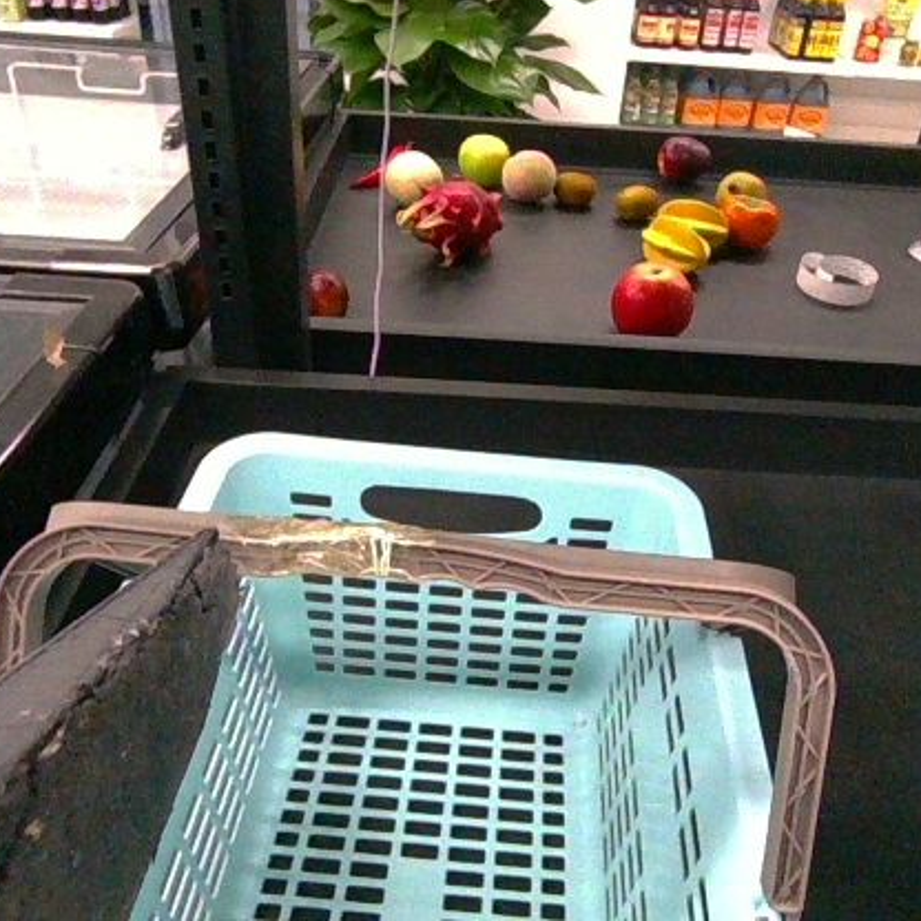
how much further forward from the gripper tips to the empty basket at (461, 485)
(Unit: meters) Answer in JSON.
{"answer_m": 0.358}
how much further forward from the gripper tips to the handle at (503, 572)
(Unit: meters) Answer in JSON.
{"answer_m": 0.143}
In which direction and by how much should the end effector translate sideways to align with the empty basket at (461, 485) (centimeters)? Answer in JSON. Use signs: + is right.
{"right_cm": -3.4}
